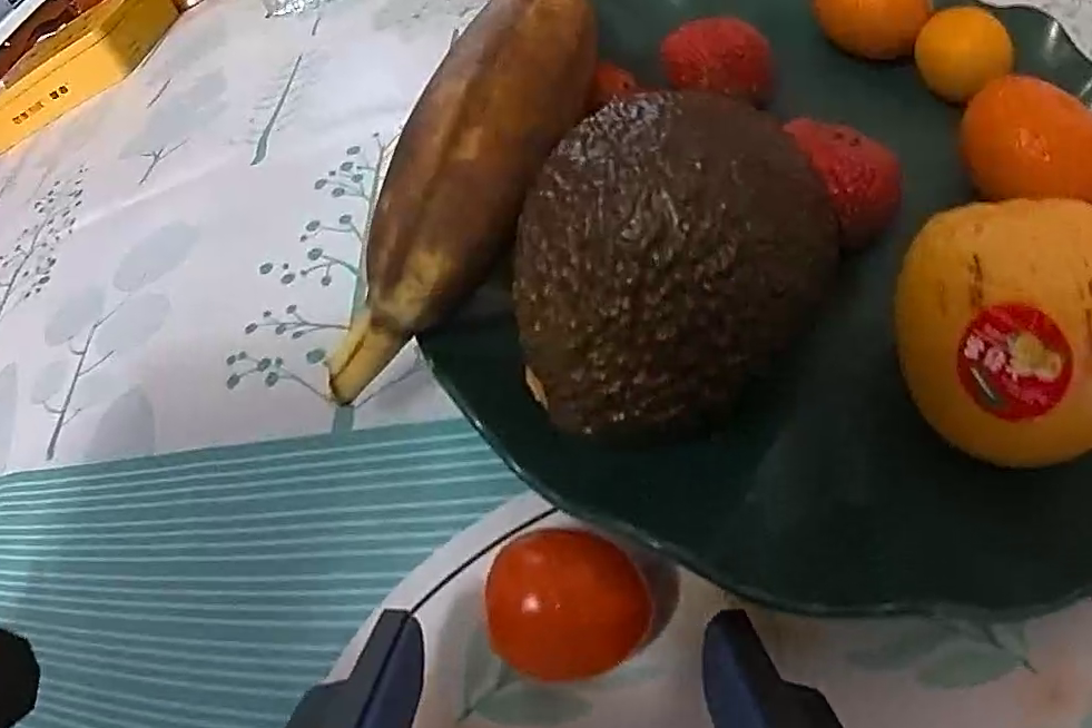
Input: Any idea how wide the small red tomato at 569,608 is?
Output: 1.1 inches
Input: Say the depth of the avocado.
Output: 4.1 inches
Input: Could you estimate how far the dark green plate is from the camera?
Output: 4.7 inches
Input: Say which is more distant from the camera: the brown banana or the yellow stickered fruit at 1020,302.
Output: The brown banana
